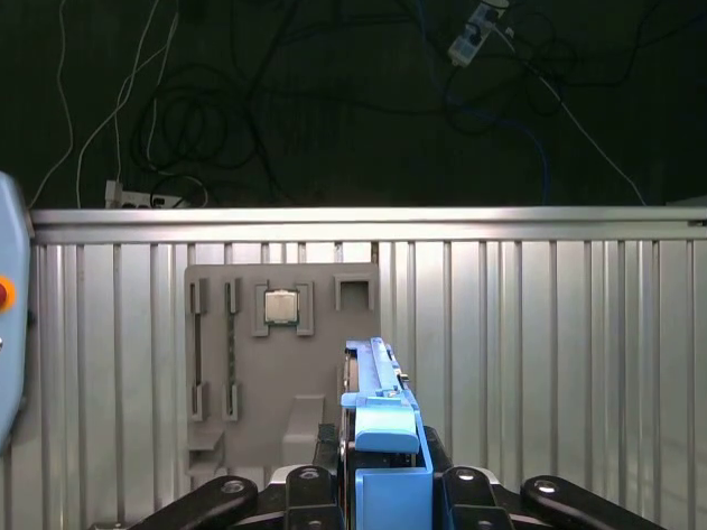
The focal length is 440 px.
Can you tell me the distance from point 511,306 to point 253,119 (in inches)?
41.16

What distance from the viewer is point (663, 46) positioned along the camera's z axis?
52.56 inches

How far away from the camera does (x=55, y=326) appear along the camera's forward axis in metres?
0.473

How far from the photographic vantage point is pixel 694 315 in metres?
0.496

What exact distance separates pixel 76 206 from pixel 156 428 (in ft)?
3.491

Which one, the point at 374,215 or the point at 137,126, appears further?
the point at 137,126

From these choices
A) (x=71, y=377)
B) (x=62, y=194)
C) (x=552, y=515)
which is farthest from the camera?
(x=62, y=194)

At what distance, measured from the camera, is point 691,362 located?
49.5cm

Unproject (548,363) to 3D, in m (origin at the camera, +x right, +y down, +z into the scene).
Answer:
(0.218, 0.110, 0.490)

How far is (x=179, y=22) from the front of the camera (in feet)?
4.245

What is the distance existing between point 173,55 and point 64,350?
1103 mm

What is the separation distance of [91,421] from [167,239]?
21.5 cm

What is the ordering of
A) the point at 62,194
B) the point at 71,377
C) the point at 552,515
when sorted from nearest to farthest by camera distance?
the point at 552,515
the point at 71,377
the point at 62,194

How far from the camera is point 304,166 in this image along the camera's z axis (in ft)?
4.270

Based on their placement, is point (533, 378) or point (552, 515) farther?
point (533, 378)

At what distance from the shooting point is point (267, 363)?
0.470m

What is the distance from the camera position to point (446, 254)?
19.24 inches

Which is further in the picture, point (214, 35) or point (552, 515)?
point (214, 35)

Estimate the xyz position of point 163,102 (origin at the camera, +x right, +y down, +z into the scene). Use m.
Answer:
(-0.557, -0.475, 1.294)

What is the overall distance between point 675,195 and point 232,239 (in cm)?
142.1

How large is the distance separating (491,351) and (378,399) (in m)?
0.381

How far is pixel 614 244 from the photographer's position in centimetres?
49.4

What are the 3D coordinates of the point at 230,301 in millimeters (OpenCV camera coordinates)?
(-125, 38, 451)
